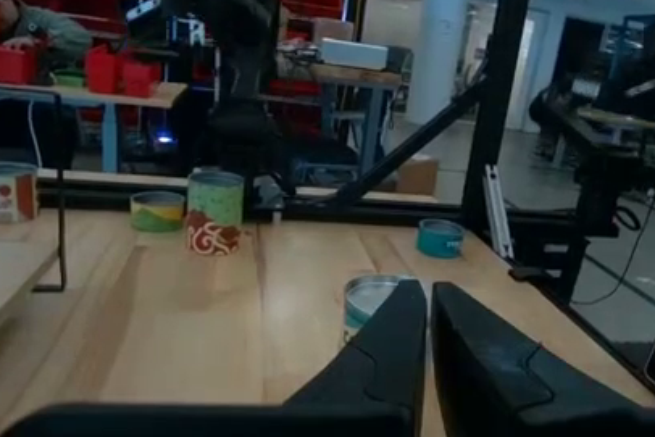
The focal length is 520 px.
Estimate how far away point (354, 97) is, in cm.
307.5
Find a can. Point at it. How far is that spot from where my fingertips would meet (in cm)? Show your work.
Where the fingertips would meet: at (437, 310), depth ≈ 11.0 cm
Can: at (4, 179), depth ≈ 60.1 cm
Forward = object depth - fingertip depth = 60.1 - 11.0 = 49.1 cm
Right of the fingertips ≈ -45.8 cm
Down from the fingertips ≈ -6.5 cm
Straight-line distance = √(forward² + right² + down²) = √(49.1² + (-45.8)² + (-6.5)²) = 67.5 cm
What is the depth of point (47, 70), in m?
2.362
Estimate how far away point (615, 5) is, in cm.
475.0
